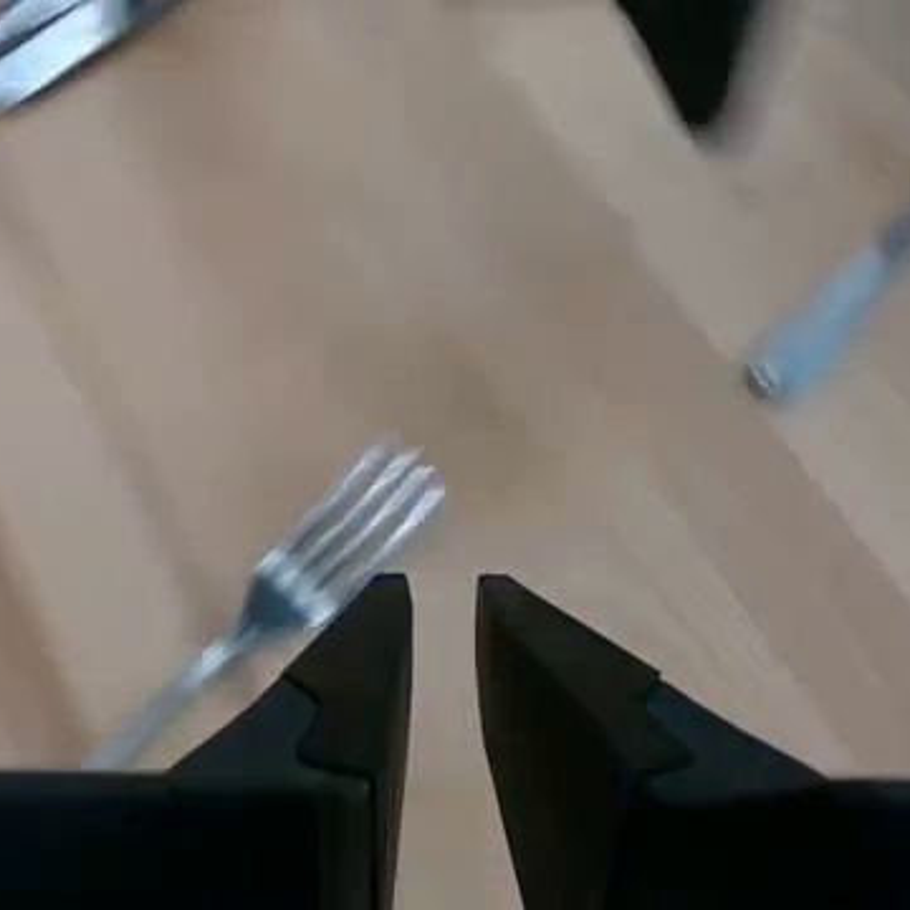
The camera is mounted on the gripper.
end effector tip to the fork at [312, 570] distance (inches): 6
